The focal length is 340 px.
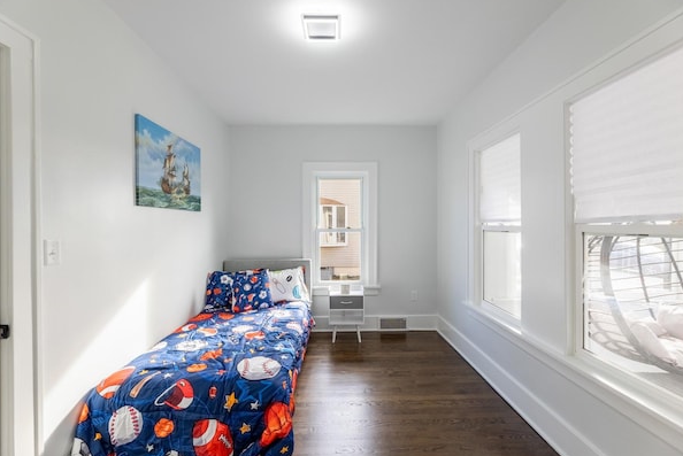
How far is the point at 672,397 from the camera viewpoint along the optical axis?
138 cm

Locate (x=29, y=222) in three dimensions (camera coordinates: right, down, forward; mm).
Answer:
(-1335, -25, 1464)

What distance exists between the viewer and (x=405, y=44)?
2.31m

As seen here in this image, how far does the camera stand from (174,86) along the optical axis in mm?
2747

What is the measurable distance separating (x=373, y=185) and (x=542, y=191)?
7.36 feet

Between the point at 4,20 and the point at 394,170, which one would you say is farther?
the point at 394,170

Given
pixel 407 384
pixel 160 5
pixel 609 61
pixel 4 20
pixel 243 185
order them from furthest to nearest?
pixel 243 185 > pixel 407 384 > pixel 160 5 > pixel 609 61 > pixel 4 20

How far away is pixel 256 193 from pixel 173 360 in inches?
94.8

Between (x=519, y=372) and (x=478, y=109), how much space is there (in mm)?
2159

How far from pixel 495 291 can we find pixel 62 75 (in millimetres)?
3231

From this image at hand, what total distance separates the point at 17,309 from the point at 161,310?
1185 millimetres

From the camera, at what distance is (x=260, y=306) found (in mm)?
3370

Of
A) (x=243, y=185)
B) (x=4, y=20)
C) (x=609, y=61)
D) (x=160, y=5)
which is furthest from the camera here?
(x=243, y=185)

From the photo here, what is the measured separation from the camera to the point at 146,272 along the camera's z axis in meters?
2.36

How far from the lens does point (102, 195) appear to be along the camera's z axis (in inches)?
75.1

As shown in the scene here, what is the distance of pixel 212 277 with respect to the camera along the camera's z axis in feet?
11.4

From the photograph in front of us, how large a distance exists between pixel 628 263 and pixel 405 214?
8.79 ft

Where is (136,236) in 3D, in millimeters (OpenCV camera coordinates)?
(-1341, 53, 2229)

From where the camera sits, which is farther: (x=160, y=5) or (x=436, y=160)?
(x=436, y=160)

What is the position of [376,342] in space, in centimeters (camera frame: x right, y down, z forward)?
(39, 127, 372)

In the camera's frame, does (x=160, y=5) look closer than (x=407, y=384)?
Yes

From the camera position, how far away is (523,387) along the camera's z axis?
228 centimetres

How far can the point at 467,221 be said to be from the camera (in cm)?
326
